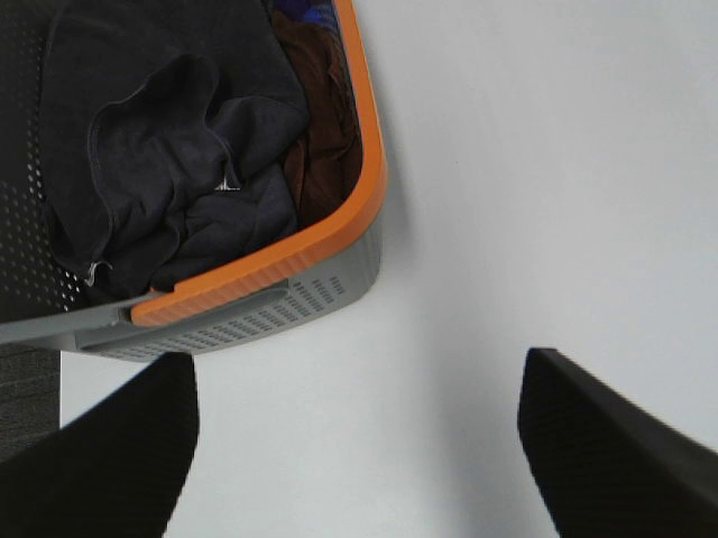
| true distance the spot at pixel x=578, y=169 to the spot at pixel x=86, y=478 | 18.2 inches |
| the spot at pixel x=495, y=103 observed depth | 19.7 inches |
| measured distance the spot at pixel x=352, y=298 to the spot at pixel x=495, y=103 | 8.8 inches |
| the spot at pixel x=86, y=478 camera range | 2.9 inches |
